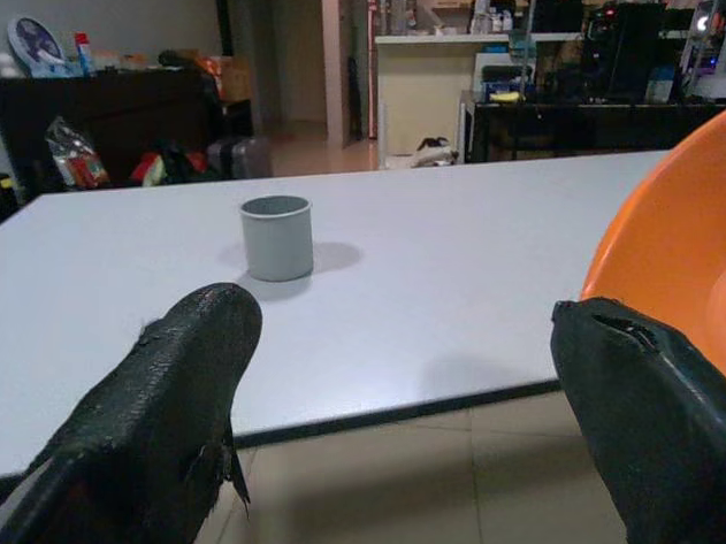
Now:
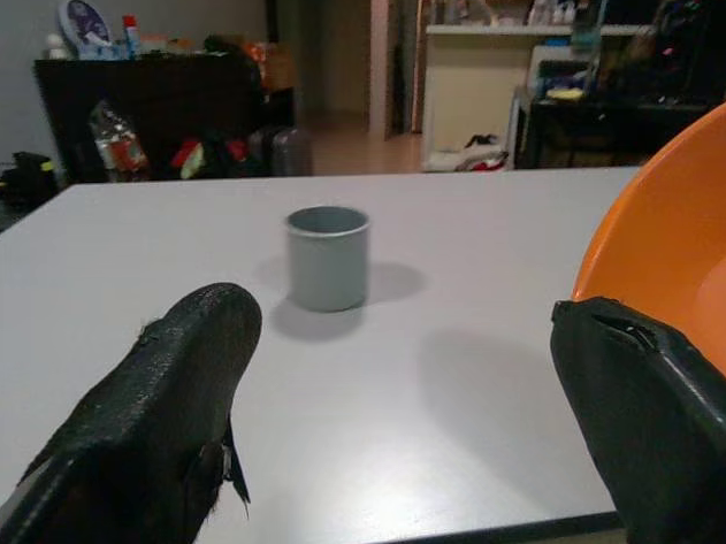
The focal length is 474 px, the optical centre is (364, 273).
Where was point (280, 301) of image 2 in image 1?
[240, 276]
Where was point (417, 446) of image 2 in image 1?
[351, 369]
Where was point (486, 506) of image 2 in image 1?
[401, 402]
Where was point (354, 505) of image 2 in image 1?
[301, 409]
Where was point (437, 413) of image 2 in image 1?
[369, 347]
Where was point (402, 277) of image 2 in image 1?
[345, 254]
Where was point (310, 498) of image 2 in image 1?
[266, 407]
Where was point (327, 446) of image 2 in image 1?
[280, 374]
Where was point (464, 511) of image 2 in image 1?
[384, 405]
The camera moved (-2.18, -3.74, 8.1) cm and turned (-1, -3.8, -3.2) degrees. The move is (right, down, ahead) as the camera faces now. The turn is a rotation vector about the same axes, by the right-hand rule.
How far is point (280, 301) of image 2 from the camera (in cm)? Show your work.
Match in image 1: (240, 276)
Lens distortion: small
With the camera's turn undone = (240, 276) rotated by (1, 3.8, 3.2) degrees = (273, 262)
Disparity in y = 262 − 301 = -39 px
Pixels from centre = 262 − 273 = -11 px
Depth = (focal length × move down − pixels from centre × move ahead) ÷ disparity = (474 × (-3.74) − (-11) × 8.1) ÷ (-39) = (-1772.76 − (-89.1)) ÷ (-39) = -1683.66 ÷ (-39) = 43.2 cm
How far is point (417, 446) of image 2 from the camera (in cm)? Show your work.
Match in image 1: (351, 369)
Lens distortion: small
With the camera's turn undone = (351, 369) rotated by (1, 3.8, 3.2) degrees = (377, 360)
Disparity in y = 360 − 446 = -86 px
Pixels from centre = 360 − 273 = 87 px
Depth = (focal length × move down − pixels from centre × move ahead) ÷ disparity = (474 × (-3.74) − 87 × 8.1) ÷ (-86) = (-1772.76 − 704.7) ÷ (-86) = -2477.46 ÷ (-86) = 28.8 cm
